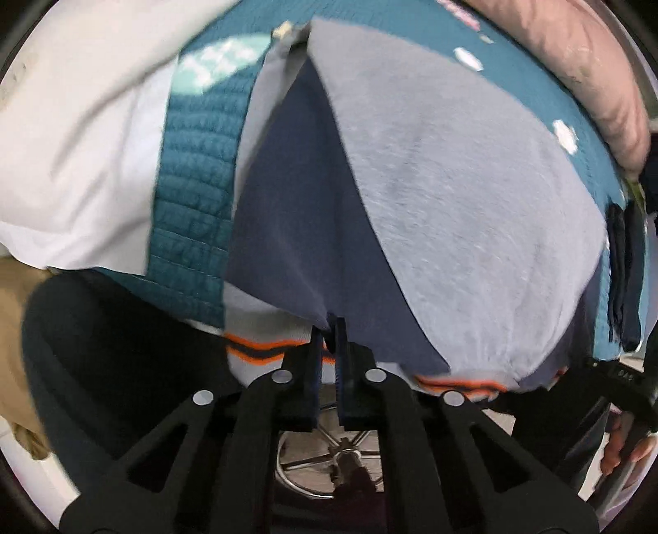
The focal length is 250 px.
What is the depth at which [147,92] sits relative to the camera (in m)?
0.139

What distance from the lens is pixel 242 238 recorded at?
0.136m

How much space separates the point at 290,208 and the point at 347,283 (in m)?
0.053

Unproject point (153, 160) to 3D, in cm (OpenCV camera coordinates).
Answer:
(-12.5, -7.8, 13.9)

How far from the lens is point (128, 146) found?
137mm

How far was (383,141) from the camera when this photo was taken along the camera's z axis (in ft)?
0.536

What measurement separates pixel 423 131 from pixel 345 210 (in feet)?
0.326

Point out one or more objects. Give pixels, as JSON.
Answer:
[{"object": "orange-striped ribbed hem", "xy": [467, 387]}, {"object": "pink cushion", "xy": [584, 70]}, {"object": "teal quilted bedspread", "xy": [193, 197]}]

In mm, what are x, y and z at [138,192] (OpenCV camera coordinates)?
(-133, -54, 137)

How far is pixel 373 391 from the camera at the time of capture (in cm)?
7.2

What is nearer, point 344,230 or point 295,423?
point 295,423

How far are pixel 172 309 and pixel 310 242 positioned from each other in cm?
10.1

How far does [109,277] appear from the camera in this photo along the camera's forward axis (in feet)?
0.444

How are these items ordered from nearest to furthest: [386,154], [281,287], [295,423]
[295,423], [281,287], [386,154]

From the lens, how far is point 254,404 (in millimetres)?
64

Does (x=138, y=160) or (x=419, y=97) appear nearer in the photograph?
(x=138, y=160)

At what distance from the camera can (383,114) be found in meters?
0.164
